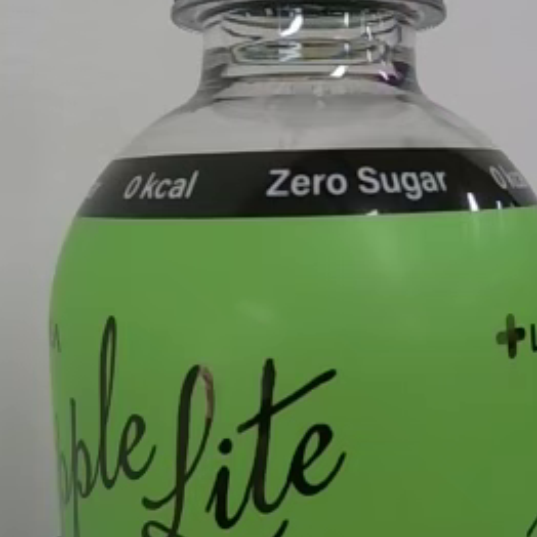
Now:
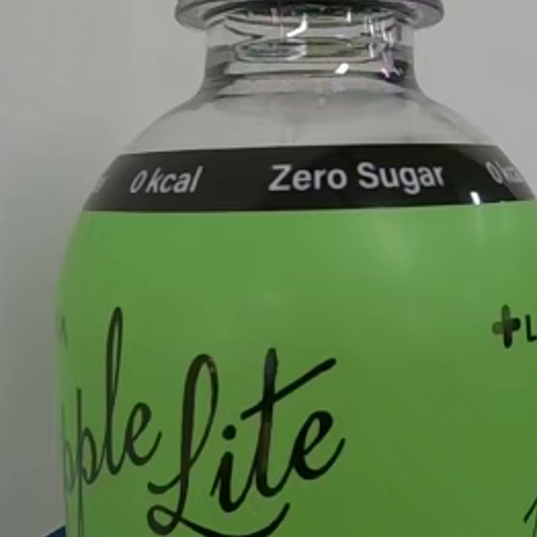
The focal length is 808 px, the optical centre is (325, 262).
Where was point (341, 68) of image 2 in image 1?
moved
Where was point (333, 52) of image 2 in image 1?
moved
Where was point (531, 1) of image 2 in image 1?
[529, 110]
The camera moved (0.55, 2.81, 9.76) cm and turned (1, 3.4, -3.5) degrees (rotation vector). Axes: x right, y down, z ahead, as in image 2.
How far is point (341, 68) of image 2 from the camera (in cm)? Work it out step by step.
In image 1: it moved, so can't triangulate
Depth by eye ≈ 9.4 cm
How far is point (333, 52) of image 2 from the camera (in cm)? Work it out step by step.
In image 1: it moved, so can't triangulate
Depth by eye ≈ 9.3 cm
